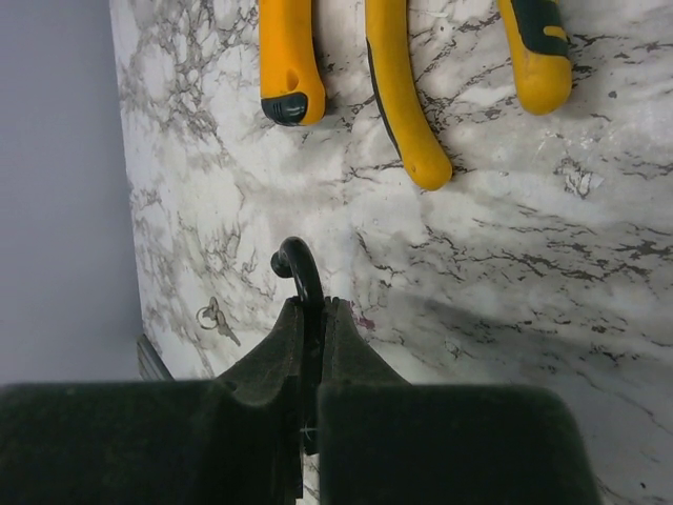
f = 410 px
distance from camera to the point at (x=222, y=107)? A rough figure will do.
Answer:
278 millimeters
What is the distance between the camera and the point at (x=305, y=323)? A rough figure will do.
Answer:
126 millimeters
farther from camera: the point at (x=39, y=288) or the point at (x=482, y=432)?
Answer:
The point at (x=39, y=288)
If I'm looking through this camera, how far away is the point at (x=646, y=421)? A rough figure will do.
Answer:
99 millimeters
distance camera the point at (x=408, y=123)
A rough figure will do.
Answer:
131 millimeters
